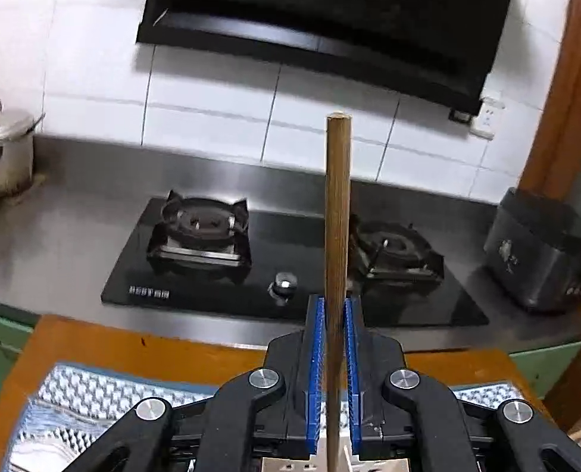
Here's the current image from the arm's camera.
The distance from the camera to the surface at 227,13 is 723 mm.
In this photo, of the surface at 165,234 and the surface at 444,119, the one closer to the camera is the surface at 165,234.
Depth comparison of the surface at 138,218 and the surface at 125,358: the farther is the surface at 138,218.
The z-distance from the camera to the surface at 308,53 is 775 mm.
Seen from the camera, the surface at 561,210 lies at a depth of 785 mm.
